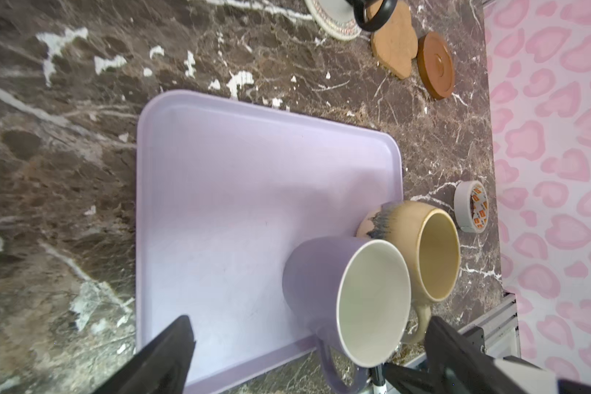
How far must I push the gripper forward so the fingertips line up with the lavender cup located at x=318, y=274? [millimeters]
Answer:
84 mm.
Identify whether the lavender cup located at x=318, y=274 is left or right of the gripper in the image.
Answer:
Right.
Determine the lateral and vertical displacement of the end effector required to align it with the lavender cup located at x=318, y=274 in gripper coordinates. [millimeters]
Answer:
11 mm right / 55 mm down.
